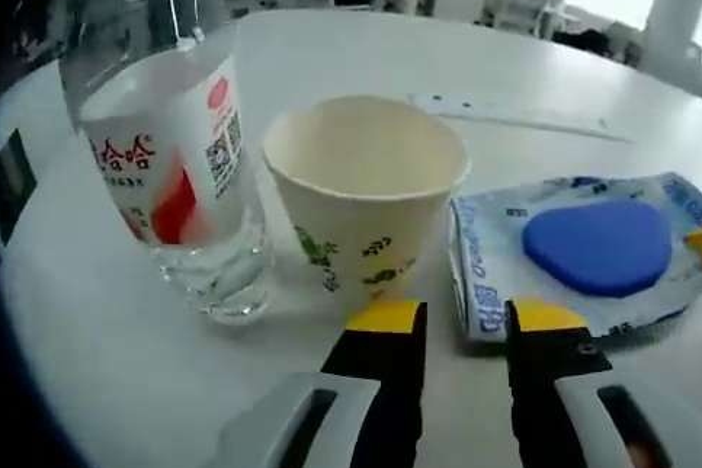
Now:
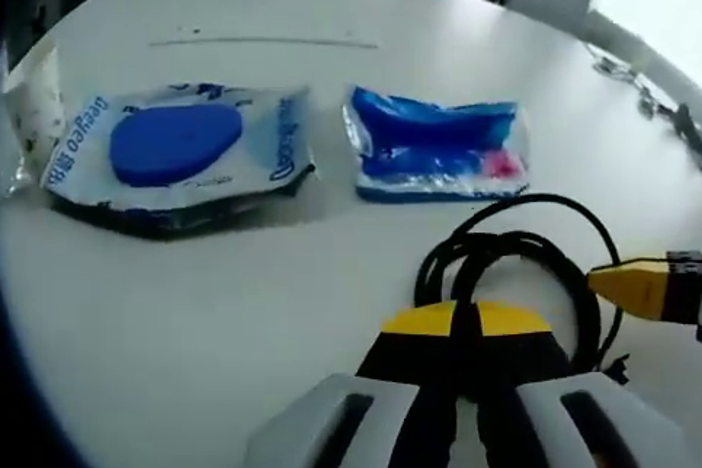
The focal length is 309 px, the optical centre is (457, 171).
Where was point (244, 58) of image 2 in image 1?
[558, 153]
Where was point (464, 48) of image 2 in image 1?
[668, 135]
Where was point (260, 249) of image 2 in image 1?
[696, 329]
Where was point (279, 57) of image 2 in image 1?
[584, 154]
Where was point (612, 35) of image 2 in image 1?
out of view
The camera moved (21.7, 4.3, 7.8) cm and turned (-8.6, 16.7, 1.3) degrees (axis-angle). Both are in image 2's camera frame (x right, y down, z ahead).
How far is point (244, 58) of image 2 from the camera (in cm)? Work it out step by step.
Same point in image 1: (558, 153)
Lens distortion: too large to triangulate
Estimated depth ≈ 23.2 cm
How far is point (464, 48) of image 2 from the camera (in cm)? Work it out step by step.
Same point in image 1: (668, 135)
Lens distortion: too large to triangulate
Estimated depth ≈ 44.2 cm
